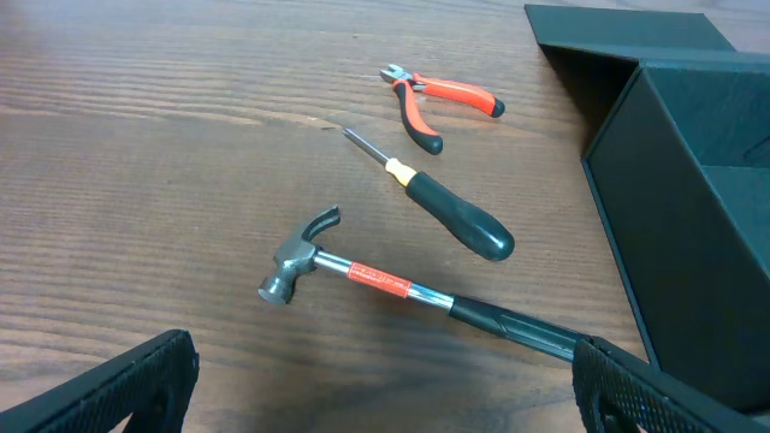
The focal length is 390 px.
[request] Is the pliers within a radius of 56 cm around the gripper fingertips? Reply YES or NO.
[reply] YES
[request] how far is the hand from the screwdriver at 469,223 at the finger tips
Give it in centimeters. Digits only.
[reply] 14.8
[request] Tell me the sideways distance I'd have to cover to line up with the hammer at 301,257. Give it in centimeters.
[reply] left by 4.7
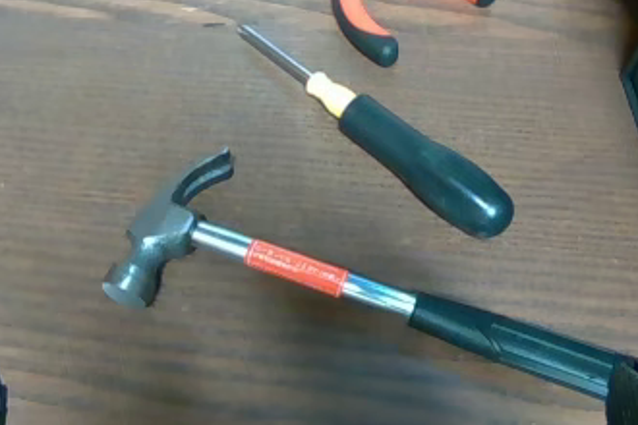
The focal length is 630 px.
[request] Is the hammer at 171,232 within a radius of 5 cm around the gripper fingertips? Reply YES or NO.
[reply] NO
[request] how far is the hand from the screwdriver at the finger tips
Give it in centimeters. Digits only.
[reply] 14.8
